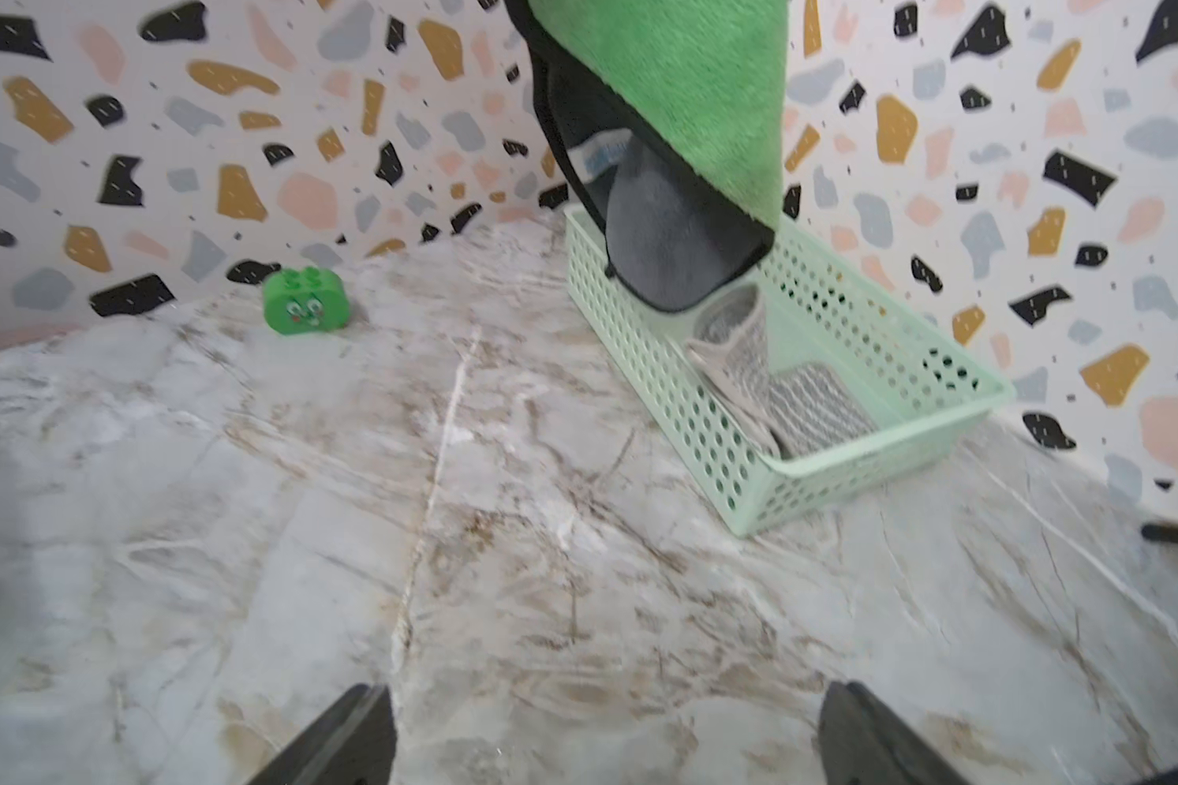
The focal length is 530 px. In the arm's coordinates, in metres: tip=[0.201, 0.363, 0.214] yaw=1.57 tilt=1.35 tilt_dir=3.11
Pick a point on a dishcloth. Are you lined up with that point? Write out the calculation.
Dishcloth: pixel (676, 59)
Where the gripper would land if lowered vertically: below the picture
Error right in the picture ≈ 0.016 m
Error up in the picture ≈ 0.206 m
Picture right, in the arm's axes = (cos(yaw), sin(yaw)) = (cos(1.57), sin(1.57)) = (0.001, 1.000)
Picture up, in the arm's axes = (-sin(yaw), cos(yaw)) = (-1.000, 0.001)
Move = error right × picture right + error up × picture up = 0.016 × (0.001, 1.000) + 0.206 × (-1.000, 0.001) = (-0.206, 0.016) m
Goal = tip + move = (0.201, 0.363) + (-0.206, 0.016) = (-0.005, 0.379) m
Distance to move = √((-0.206)² + 0.016²) = 0.207 m
Lined up (within 0.02 m)? 0.207 ≥ 0.02, so no
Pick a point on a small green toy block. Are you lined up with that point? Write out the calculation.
Small green toy block: pixel (306, 302)
Where the gripper would land if lowered vertically: below the picture
Error right in the picture ≈ -0.235 m
Error up in the picture ≈ 0.342 m
Picture right, in the arm's axes = (cos(yaw), sin(yaw)) = (cos(1.57), sin(1.57)) = (0.001, 1.000)
Picture up, in the arm's axes = (-sin(yaw), cos(yaw)) = (-1.000, 0.001)
Move = error right × picture right + error up × picture up = -0.235 × (0.001, 1.000) + 0.342 × (-1.000, 0.001) = (-0.342, -0.235) m
Goal = tip + move = (0.201, 0.363) + (-0.342, -0.235) = (-0.141, 0.128) m
Distance to move = √((-0.342)² + (-0.235)²) = 0.415 m
Lined up (within 0.02 m)? 0.415 ≥ 0.02, so no
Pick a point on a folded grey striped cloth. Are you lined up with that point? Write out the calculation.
Folded grey striped cloth: pixel (806, 404)
Where the gripper would land if lowered vertically: below the picture
Error right in the picture ≈ 0.189 m
Error up in the picture ≈ 0.314 m
Picture right, in the arm's axes = (cos(yaw), sin(yaw)) = (cos(1.57), sin(1.57)) = (0.001, 1.000)
Picture up, in the arm's axes = (-sin(yaw), cos(yaw)) = (-1.000, 0.001)
Move = error right × picture right + error up × picture up = 0.189 × (0.001, 1.000) + 0.314 × (-1.000, 0.001) = (-0.314, 0.189) m
Goal = tip + move = (0.201, 0.363) + (-0.314, 0.189) = (-0.113, 0.552) m
Distance to move = √((-0.314)² + 0.189²) = 0.366 m
Lined up (within 0.02 m)? 0.366 ≥ 0.02, so no
